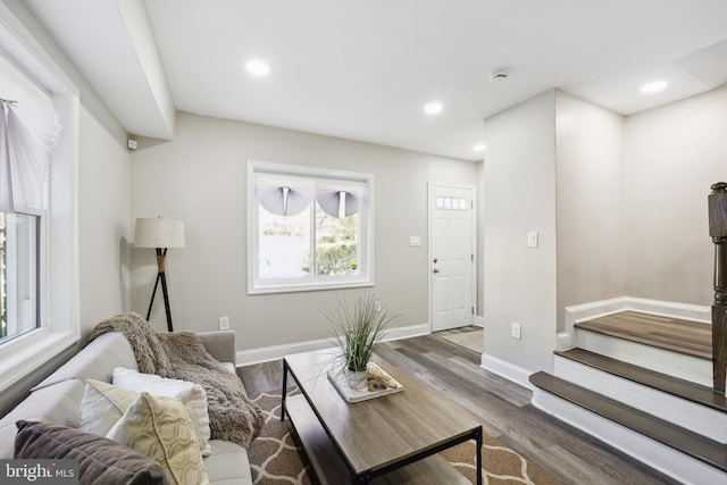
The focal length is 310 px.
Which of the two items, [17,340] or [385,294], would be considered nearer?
[17,340]

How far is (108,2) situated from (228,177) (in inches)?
77.1

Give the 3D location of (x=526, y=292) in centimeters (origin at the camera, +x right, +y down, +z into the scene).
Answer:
(143, 44, 273)

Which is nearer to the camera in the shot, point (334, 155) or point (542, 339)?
point (542, 339)

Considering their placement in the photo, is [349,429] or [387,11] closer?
[349,429]

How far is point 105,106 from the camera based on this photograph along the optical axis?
2139mm

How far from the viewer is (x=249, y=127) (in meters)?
3.22

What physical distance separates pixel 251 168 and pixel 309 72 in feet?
4.20

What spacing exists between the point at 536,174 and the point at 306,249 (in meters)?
2.45

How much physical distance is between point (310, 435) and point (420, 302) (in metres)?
2.64

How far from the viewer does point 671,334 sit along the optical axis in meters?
2.36

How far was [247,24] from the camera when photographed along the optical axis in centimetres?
182

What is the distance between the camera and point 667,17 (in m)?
1.77

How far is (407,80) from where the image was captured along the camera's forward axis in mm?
2432

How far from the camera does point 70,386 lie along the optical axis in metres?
1.06

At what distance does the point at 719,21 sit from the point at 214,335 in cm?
366

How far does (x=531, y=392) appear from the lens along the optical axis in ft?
8.54

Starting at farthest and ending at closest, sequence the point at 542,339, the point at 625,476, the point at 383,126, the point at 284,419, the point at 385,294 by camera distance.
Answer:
1. the point at 385,294
2. the point at 383,126
3. the point at 542,339
4. the point at 284,419
5. the point at 625,476

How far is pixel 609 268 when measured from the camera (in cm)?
291

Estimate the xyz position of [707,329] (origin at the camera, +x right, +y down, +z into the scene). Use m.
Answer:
(2.67, 0.68, 2.42)

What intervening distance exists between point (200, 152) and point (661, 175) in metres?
4.32

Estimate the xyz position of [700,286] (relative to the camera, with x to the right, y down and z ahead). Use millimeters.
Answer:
(2862, 376, 2652)

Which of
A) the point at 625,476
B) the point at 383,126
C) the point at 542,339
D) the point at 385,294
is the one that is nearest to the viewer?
the point at 625,476
